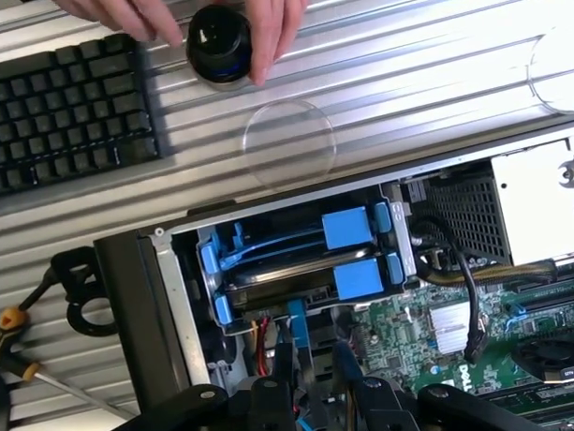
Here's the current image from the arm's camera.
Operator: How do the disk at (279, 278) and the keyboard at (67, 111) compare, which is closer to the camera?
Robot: The disk
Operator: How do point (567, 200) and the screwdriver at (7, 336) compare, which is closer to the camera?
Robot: Point (567, 200)
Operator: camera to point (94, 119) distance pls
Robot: Around 34.8 centimeters
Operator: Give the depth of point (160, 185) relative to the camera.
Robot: Around 37.9 centimeters
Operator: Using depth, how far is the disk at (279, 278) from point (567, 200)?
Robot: Around 16.9 centimeters
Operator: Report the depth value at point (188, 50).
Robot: Around 33.7 centimeters
